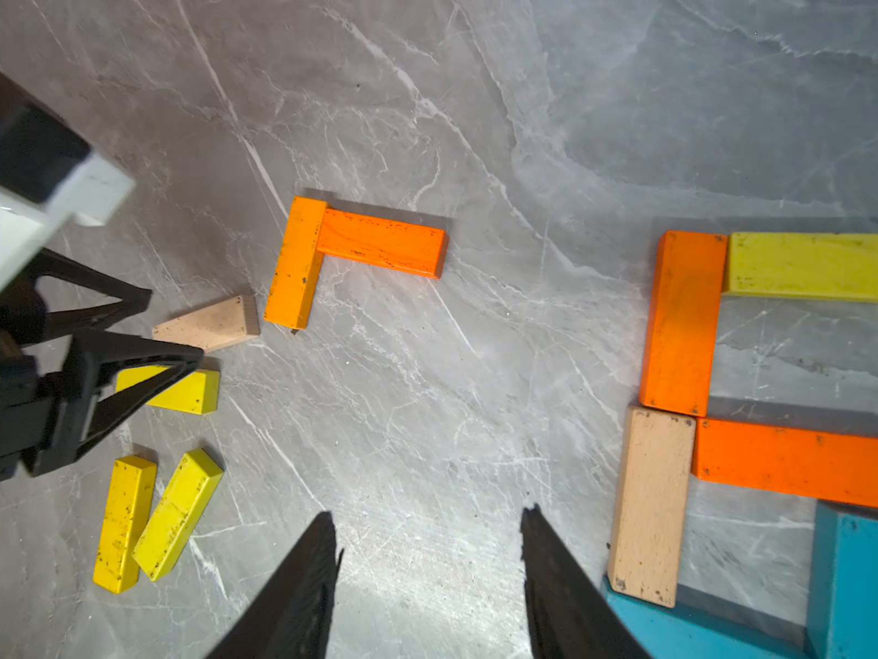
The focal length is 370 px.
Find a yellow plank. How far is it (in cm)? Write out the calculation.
Position in the image: (820, 266)
Edges: (846, 234), (846, 300)
Apparent span = 300 - 234 = 66 px
Physical span: about 3.0 cm
Distance from the camera = focal length * physical span / apparent span = 370 * 3.0 / 66 = 16.8 cm
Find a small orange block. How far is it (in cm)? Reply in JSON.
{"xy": [399, 245], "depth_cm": 24.7}
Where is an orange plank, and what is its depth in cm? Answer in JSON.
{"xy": [794, 451], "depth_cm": 17.8}
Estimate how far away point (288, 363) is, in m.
0.277
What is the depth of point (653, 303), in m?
0.205
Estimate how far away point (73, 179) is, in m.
0.158
